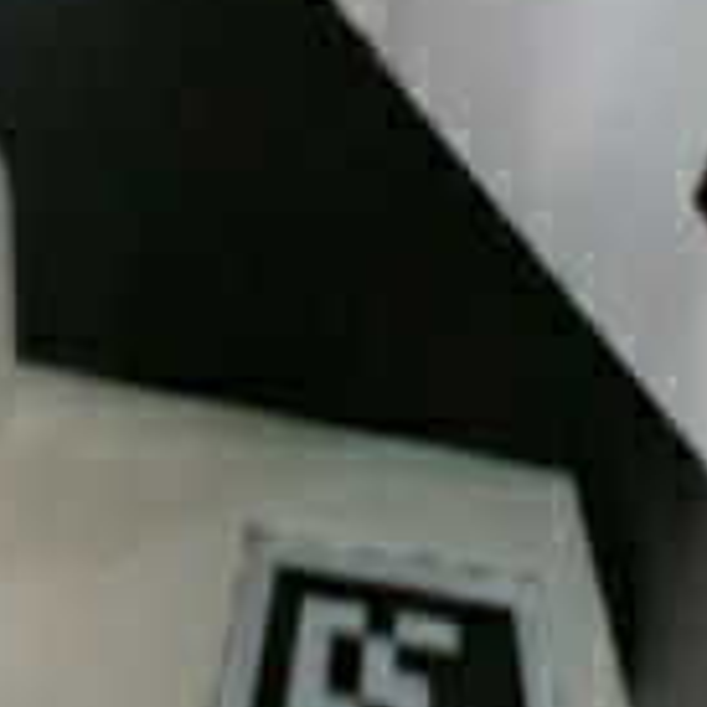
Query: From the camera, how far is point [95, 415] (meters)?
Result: 0.084
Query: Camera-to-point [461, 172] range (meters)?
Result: 0.082
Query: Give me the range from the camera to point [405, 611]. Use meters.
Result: 0.070
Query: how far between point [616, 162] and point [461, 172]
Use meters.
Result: 0.016
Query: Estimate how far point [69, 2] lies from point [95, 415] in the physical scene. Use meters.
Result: 0.022
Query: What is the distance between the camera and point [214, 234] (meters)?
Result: 0.085
